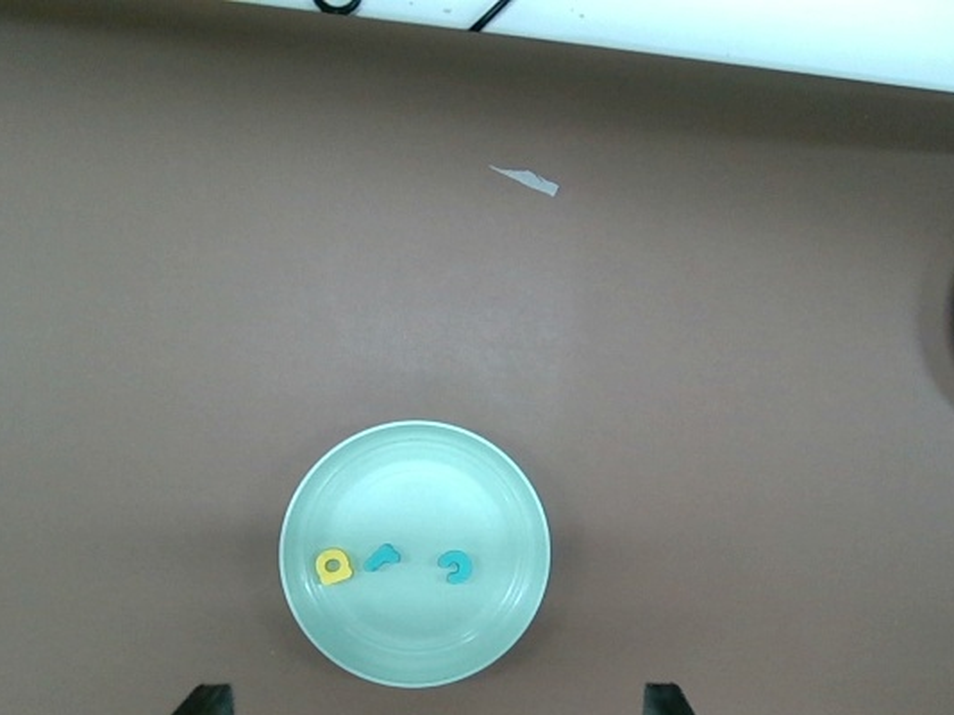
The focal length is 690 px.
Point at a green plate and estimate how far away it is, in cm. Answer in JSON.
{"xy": [429, 490], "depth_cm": 52.8}
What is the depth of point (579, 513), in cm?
54.4
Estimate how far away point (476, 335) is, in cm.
53.5
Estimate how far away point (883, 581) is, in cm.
56.7
